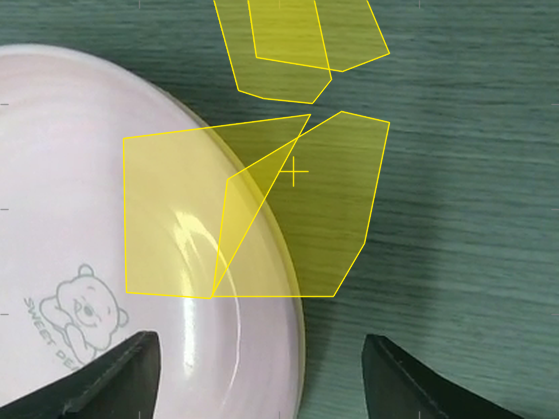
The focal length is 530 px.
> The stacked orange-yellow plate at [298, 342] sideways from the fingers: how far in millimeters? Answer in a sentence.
The left/right gap between the gripper fingers and the stacked orange-yellow plate at [298, 342] measures 13 millimeters to the right.
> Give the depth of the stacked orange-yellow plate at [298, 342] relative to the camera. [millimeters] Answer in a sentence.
The stacked orange-yellow plate at [298, 342] has a depth from the camera of 171 millimeters.
